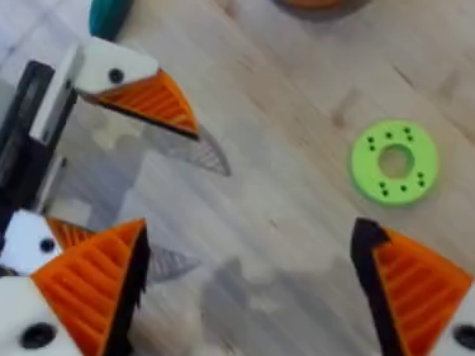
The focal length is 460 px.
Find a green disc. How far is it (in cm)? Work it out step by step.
Position in the image: (392, 137)
Edge pixels: (350, 162), (437, 162)
Span in the image = 437 − 350 = 87 px
Real span ≈ 8.8 cm
Depth = focal length × real span ÷ span in the image = 460 × 8.8 ÷ 87 = 46.5 cm
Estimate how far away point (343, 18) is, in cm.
50.1
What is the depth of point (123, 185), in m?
0.502
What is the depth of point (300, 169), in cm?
49.5
